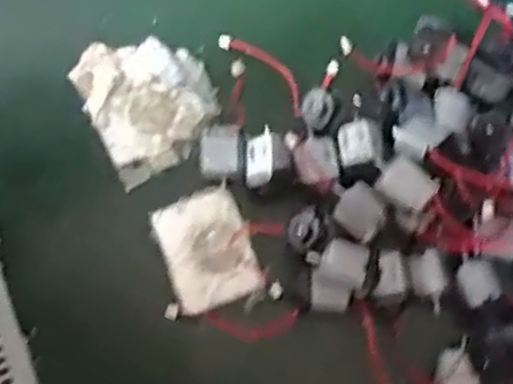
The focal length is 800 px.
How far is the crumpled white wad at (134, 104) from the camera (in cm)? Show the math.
Edge pixels: (92, 42), (161, 172)
Real size ≈ 6.6 cm
Apparent size = √((161 − 92)² + (172 − 42)²) = 147 px
Depth = focal length × real size / apparent size = 800 × 6.6 / 147 = 35.9 cm
